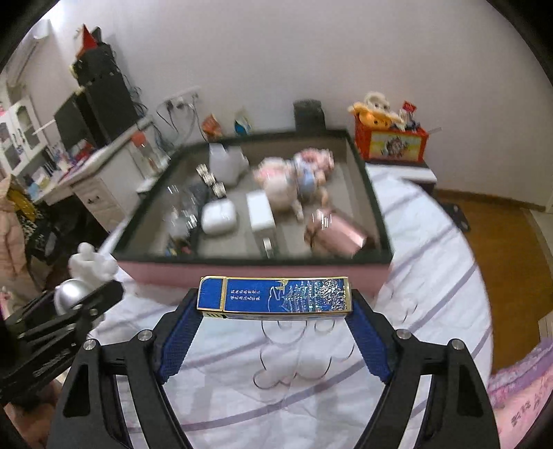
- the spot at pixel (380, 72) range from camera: 690 mm
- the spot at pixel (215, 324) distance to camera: 185 mm
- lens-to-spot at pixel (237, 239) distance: 242 mm
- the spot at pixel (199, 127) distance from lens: 1046 mm
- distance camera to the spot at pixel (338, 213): 187 mm
